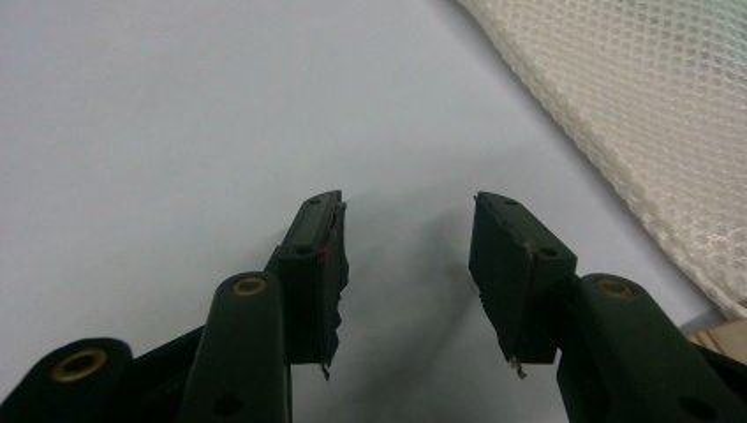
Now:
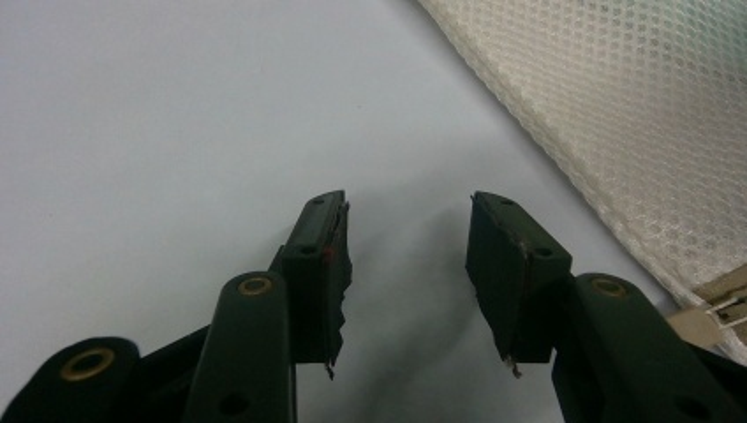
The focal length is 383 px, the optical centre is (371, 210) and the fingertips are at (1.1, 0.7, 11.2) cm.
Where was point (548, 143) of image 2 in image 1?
[593, 151]
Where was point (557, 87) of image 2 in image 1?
[603, 96]
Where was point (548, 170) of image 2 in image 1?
[591, 177]
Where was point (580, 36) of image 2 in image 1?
[628, 46]
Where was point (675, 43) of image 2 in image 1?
[726, 57]
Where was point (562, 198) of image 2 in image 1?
[606, 205]
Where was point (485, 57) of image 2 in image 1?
[532, 64]
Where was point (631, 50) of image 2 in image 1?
[680, 62]
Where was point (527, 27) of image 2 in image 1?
[575, 36]
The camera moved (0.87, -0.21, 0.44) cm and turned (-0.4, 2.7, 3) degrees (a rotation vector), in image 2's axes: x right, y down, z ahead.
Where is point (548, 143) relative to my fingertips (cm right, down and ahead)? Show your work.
Match in image 1: (593, 151)
Lens distortion: small
Without the rotation = (593, 151) rotated by (0.4, -2.7, -3) degrees = (566, 139)
Parallax in x = 566 - 548 = 18 px
Pixels from centre = 566 - 371 = 195 px
Depth = (focal length * move right - pixels from centre * move ahead) / parallax = (383 * 0.87 - 195 * 0.44) / 18 = (333.21 - 85.8) / 18 = 247.41 / 18 = 13.7 cm
Right of the camera = (x - centre x) * depth / focal length = (548 - 371) * 13.7 / 383 = 6.3 cm
Down from the camera = (y - centre y) * depth / focal length = (143 - 210) * 13.7 / 383 = -2.4 cm
Offset = (right, down, depth) - fingertips = (6.3, -2.4, 13.7) - (1.1, 0.7, 11.2) = (5.2, -3.1, 2.5) cm
Between the fingers? no
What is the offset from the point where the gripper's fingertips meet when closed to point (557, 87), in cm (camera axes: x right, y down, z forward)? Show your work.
Match in image 1: (603, 96)
Lens distortion: small, but the shift is too small to rely on once the turn is undone
Depth ≈ 13.7 cm
Right of the camera = (x - centre x) * depth / focal length = (557 - 371) * 13.7 / 383 = 6.7 cm
Down from the camera = (y - centre y) * depth / focal length = (87 - 210) * 13.7 / 383 = -4.4 cm
Offset = (right, down, depth) - fingertips = (6.7, -4.4, 13.7) - (1.1, 0.7, 11.2) = (5.6, -5.1, 2.5) cm
Between the fingers? no
